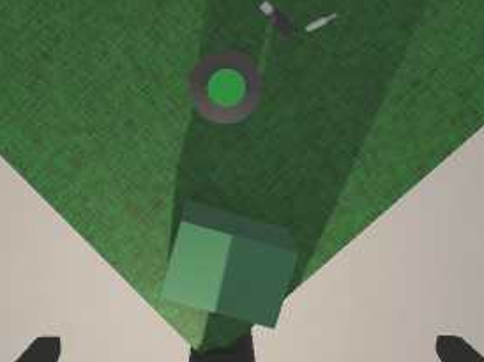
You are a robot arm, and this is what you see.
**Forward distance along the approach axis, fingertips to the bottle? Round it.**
Approximately 0.27m.

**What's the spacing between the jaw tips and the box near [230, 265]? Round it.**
Approximately 0.38m.

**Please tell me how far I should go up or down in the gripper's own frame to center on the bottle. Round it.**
Up 0.01m.

